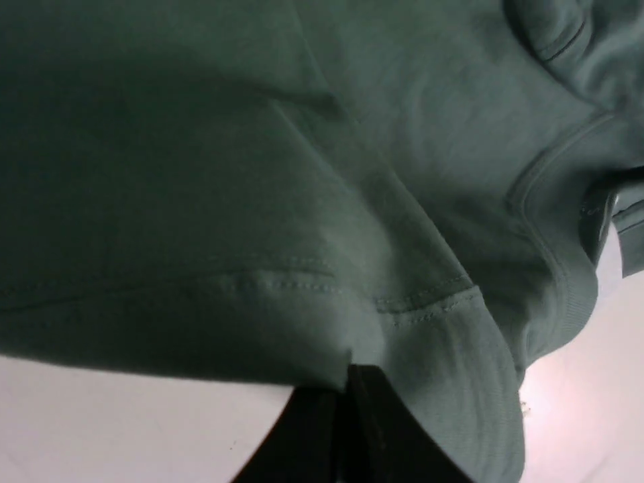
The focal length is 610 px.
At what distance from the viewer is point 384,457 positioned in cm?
8.1

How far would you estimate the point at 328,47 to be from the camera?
0.648 feet

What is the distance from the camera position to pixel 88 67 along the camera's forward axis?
17.0 cm

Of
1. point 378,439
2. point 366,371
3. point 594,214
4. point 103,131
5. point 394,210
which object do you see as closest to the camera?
point 378,439

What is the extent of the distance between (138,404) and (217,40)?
0.399ft

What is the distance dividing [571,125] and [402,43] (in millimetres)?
83

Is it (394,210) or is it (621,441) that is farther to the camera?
(621,441)

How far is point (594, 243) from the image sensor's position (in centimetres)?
25.8

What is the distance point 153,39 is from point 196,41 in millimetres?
12

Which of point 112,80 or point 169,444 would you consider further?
point 169,444

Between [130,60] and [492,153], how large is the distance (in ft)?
0.44

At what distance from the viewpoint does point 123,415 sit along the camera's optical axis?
0.670ft

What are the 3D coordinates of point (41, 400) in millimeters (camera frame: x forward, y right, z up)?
(192, -89, -50)

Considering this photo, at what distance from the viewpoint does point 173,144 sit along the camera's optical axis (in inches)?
6.98

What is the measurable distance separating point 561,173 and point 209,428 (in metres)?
0.17

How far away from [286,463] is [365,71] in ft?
0.50

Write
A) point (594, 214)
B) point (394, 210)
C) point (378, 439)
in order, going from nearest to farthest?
point (378, 439)
point (394, 210)
point (594, 214)

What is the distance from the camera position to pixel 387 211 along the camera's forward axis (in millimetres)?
210

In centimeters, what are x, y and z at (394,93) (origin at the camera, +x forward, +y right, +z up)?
(21.0, 2.5, 5.1)

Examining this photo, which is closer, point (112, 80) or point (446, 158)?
point (112, 80)

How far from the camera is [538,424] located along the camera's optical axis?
0.28 metres

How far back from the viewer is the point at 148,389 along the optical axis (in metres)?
0.21

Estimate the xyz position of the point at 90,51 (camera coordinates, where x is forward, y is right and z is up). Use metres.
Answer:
(0.169, -0.064, 0.052)
